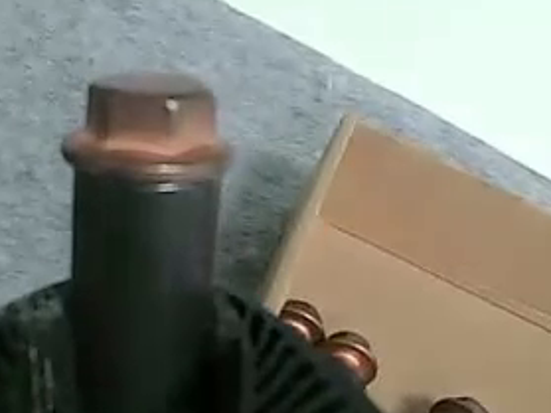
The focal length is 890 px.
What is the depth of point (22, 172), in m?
0.321
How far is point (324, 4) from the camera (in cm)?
47.4
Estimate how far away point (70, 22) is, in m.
0.422
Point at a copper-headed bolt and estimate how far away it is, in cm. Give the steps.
Location: (344, 342)
Edge pixels: (332, 334), (376, 374)
Size in pixels = sqrt((376 - 332)^2 + (374 - 334)^2) = 59 px
Actual size: about 1.8 cm
Depth = focal length * actual size / size in pixels = 890 * 1.8 / 59 = 27.2 cm
